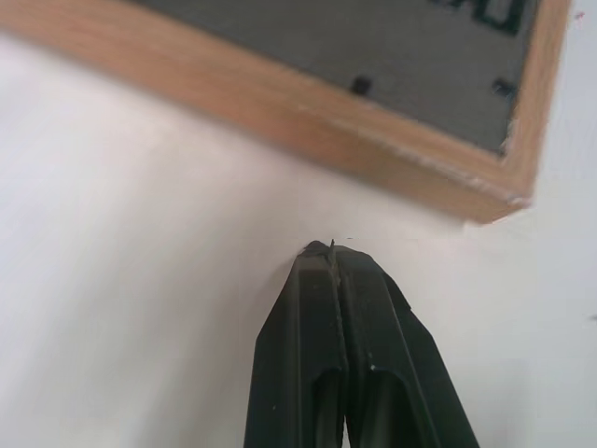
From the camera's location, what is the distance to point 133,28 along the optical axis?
0.086 meters

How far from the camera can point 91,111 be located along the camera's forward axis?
10.2 centimetres

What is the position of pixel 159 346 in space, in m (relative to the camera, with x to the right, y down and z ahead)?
(-0.034, 0.030, 0.090)

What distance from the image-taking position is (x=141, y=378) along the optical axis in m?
0.088

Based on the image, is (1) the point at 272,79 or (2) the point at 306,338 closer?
(2) the point at 306,338

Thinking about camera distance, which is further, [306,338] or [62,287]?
[62,287]

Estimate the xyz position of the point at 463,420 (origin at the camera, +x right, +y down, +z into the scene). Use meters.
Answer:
(0.025, 0.030, 0.055)

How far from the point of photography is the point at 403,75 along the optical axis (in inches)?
3.61

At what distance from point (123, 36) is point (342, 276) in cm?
7.6

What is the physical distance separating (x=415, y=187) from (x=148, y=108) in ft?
0.254

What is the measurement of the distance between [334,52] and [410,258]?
58mm

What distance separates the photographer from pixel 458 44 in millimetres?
96

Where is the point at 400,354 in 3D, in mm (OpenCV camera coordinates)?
(17, 21, 60)

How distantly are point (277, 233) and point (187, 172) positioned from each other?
1.20 inches

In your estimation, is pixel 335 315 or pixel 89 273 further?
pixel 89 273

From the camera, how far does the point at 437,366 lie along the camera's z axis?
0.203 ft

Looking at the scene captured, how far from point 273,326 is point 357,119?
0.051 metres

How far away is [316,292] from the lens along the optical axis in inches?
2.79

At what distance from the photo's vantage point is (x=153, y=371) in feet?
0.290

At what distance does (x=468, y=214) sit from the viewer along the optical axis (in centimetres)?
10.0

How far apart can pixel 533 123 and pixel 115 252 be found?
0.113 meters
